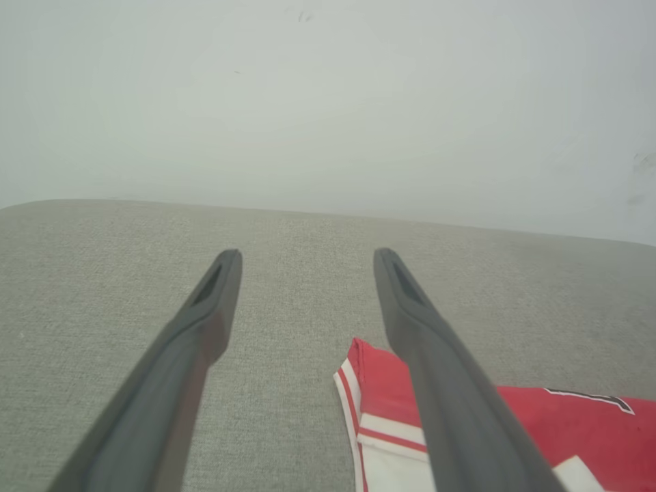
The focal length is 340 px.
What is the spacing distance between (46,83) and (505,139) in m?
0.843

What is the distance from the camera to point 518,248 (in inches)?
18.16

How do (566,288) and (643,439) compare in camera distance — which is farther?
(566,288)

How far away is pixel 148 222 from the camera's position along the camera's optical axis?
0.411 m

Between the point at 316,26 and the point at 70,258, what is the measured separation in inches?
18.91

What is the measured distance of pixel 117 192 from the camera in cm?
66.0

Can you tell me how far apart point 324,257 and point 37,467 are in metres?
0.280

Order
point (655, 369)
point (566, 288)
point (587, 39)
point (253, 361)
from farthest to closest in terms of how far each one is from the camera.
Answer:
point (587, 39), point (566, 288), point (655, 369), point (253, 361)

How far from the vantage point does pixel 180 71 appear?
54.5 centimetres

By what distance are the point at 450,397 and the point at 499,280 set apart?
1.178ft

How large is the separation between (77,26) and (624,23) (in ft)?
3.005

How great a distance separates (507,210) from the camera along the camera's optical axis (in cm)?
71.1

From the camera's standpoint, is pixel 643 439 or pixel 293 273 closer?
pixel 643 439

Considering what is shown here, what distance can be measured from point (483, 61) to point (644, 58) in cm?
30.1

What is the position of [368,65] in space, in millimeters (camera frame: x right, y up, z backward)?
(68, 305, -552)

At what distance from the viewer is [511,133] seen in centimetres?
62.5

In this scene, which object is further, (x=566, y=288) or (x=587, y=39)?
(x=587, y=39)

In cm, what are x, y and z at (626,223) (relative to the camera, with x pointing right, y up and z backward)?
(67.0, 5.0, -74.0)

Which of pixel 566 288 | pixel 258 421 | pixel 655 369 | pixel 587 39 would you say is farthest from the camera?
pixel 587 39

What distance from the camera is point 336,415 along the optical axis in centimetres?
22.6

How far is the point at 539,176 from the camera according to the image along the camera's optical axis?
2.207ft

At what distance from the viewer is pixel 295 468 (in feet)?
0.648

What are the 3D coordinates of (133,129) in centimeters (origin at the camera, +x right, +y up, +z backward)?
(-36.1, 21.6, -59.4)
